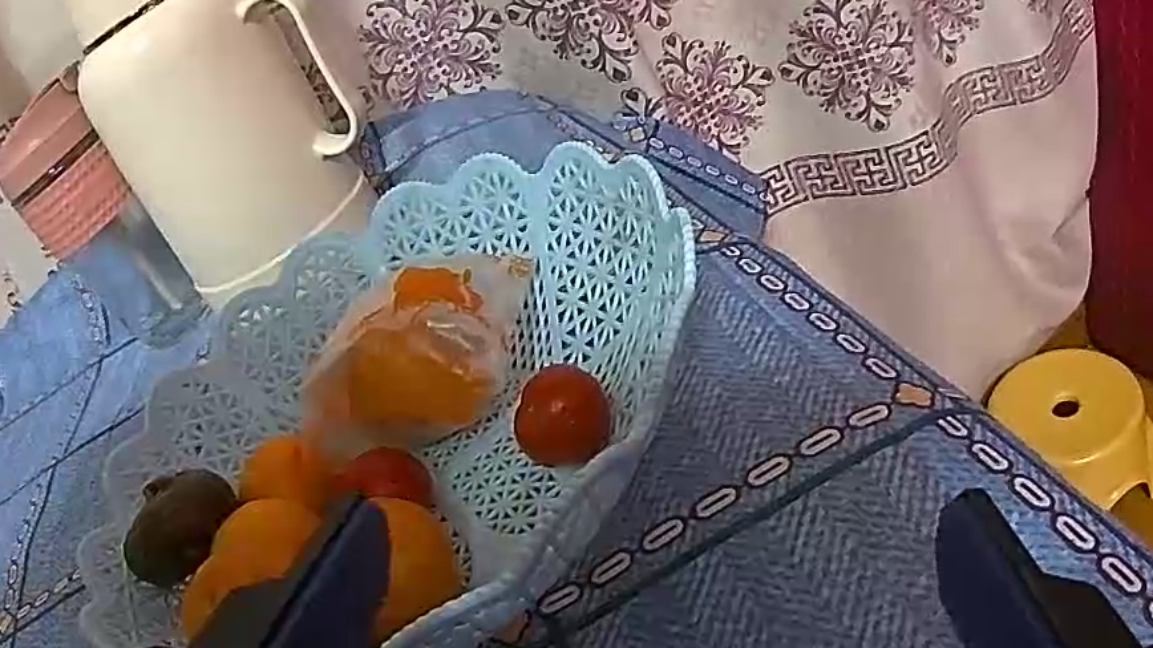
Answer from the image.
| camera proximity the light blue lattice fruit basket located at <601, 229> vs the green fruit located at <181, 517> | green fruit |
| the red tomato located at <565, 414> observed depth (cm) | 22.0 |
| width (the red tomato located at <565, 414>) (cm) | 2.6 |
